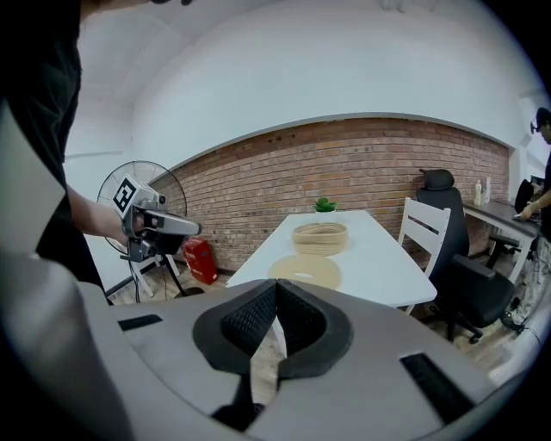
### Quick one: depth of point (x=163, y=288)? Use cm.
~140.4 cm.

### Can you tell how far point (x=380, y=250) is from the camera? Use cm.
~41.0 cm.

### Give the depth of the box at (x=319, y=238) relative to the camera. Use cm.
~45.3 cm.

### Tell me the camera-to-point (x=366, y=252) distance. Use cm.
~42.2 cm.

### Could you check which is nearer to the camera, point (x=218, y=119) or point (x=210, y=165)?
Point (x=218, y=119).

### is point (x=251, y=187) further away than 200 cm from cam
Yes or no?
No.

